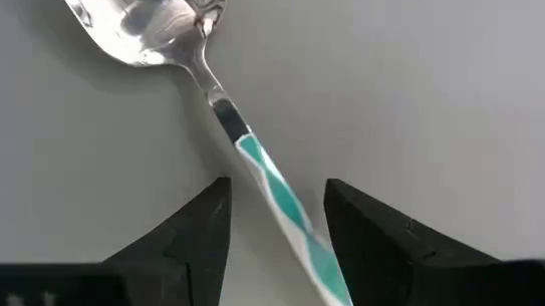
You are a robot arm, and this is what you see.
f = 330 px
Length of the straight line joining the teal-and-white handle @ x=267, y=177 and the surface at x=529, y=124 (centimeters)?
Estimated: 10.1 centimeters.

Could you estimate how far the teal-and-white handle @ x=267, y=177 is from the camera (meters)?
The camera is 0.100 meters from the teal-and-white handle @ x=267, y=177.

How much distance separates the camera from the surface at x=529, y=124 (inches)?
Close to 4.9 inches.

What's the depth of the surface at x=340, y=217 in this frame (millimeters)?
Roughly 98 millimeters.

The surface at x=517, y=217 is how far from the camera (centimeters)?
The camera is 13.2 centimeters from the surface at x=517, y=217.

